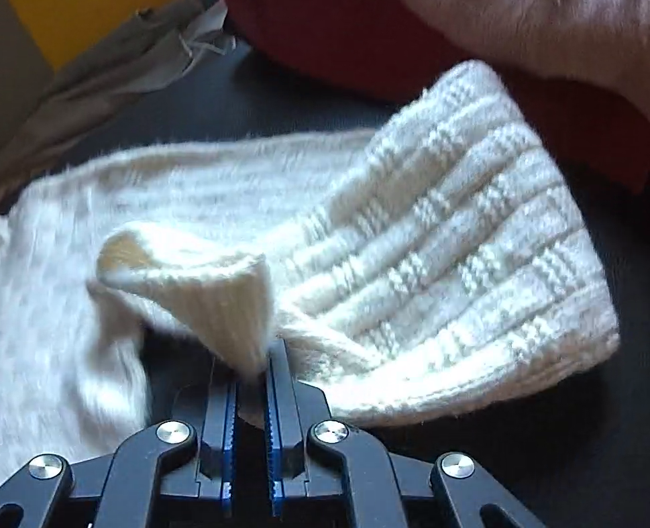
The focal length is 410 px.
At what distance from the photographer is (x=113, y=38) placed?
1.990 ft

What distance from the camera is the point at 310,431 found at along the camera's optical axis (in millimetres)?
82

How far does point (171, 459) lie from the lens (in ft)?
0.234

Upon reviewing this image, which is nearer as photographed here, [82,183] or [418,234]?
[418,234]

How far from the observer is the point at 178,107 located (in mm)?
335

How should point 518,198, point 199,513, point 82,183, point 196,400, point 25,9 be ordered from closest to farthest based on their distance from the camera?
point 199,513 < point 196,400 < point 518,198 < point 82,183 < point 25,9

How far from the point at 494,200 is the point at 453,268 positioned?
0.087 feet

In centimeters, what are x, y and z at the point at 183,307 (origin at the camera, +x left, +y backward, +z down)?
(3.6, -10.0, 1.2)

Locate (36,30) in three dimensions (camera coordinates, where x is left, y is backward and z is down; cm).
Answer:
(60.3, -61.6, -50.5)

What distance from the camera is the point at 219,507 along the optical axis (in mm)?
68

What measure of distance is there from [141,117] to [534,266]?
0.370 metres

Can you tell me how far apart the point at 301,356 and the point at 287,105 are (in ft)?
0.634

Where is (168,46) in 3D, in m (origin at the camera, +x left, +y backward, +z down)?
(0.272, -0.632, -0.396)

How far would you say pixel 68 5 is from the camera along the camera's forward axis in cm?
60.5

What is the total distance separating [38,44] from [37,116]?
0.605 feet

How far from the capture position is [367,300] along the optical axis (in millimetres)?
146

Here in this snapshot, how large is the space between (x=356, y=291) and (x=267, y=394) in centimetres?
6.5

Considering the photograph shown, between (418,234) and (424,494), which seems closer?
(424,494)

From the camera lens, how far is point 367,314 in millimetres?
143

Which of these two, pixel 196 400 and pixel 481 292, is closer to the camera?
pixel 196 400

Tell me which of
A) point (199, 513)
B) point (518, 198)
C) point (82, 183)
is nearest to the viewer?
point (199, 513)

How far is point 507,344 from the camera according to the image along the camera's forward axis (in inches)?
4.45

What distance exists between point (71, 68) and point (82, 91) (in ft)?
0.243
